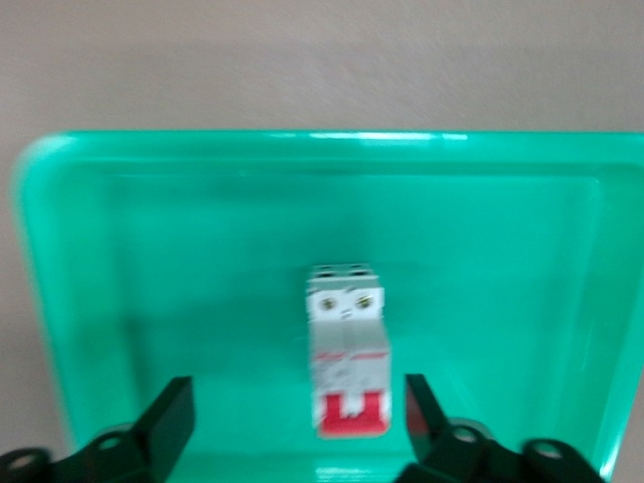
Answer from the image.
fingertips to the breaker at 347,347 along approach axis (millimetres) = 13
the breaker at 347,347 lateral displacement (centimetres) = 2.1 right
